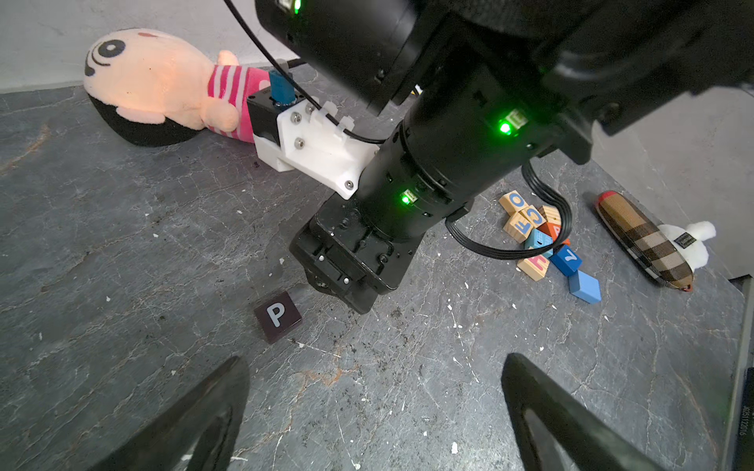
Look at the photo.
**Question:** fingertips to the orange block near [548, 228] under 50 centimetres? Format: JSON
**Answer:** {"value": true}

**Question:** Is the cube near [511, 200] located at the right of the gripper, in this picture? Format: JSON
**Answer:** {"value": true}

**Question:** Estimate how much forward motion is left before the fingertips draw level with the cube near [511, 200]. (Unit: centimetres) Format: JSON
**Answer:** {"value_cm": 29.7}

